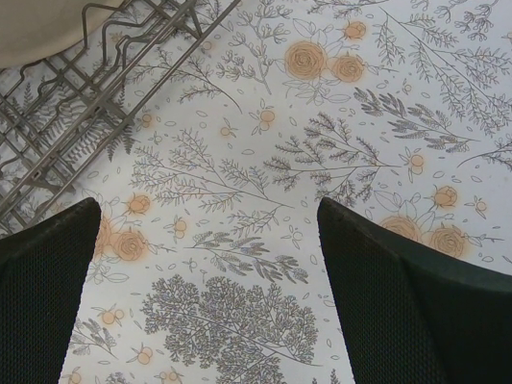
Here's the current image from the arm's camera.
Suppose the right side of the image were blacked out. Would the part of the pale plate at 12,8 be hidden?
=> no
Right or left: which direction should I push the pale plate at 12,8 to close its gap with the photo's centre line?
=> right
